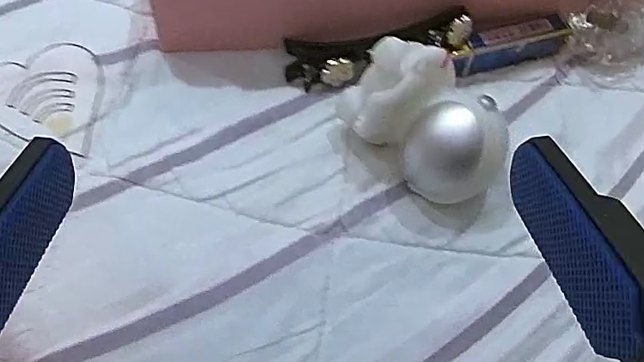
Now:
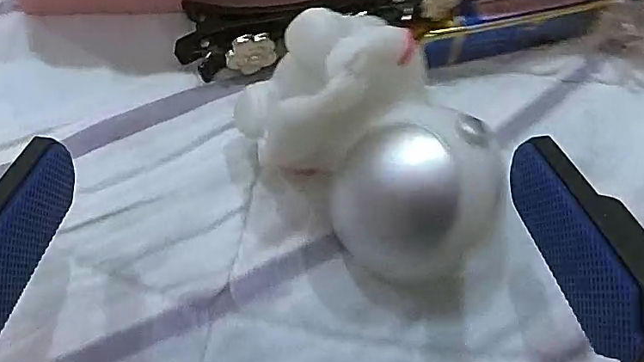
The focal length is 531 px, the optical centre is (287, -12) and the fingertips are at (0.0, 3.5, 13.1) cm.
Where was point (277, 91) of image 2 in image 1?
[366, 90]
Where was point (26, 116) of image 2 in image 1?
[181, 121]
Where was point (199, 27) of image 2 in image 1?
[297, 57]
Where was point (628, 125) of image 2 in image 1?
[588, 112]
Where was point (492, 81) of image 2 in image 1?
[493, 85]
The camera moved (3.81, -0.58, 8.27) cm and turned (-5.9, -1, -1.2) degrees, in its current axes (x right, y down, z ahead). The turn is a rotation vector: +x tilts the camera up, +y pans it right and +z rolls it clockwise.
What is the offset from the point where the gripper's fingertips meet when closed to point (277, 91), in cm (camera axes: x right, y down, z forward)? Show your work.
Same point in image 1: (366, 90)
Lens distortion: small
With the camera's turn undone = (366, 90) rotated by (5.9, 1, 1.2) degrees = (373, 36)
Parallax in x = 373 - 277 = 96 px
Pixels from centre = 373 - 287 = 86 px
Depth = (focal length * move right - pixels from centre * move ahead) / parallax = (531 * 3.81 - 86 * 8.27) / 96 = (2023.11 - 711.22) / 96 = 1311.89 / 96 = 13.7 cm
Right of the camera = (x - centre x) * depth / focal length = (277 - 287) * 13.7 / 531 = -0.3 cm
Down from the camera = (y - centre y) * depth / focal length = (91 - (-12)) * 13.7 / 531 = 2.7 cm
From the fingertips = (right, down, depth) - fingertips = (-0.3, 2.7, 13.7) - (0.0, 3.5, 13.1) = (-0.3, -0.8, 0.6) cm
Would the fingertips close on that exact spot? maybe
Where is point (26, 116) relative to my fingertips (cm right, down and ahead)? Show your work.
Same point in image 1: (181, 121)
Lens distortion: too large to triangulate
Depth: about 14.8 cm
Right of the camera: about -8.2 cm
Down from the camera: about 4.0 cm
From the fingertips = (right, down, depth) - fingertips = (-8.2, 4.0, 14.8) - (0.0, 3.5, 13.1) = (-8.2, 0.5, 1.7) cm
Would the fingertips close on that exact spot? no
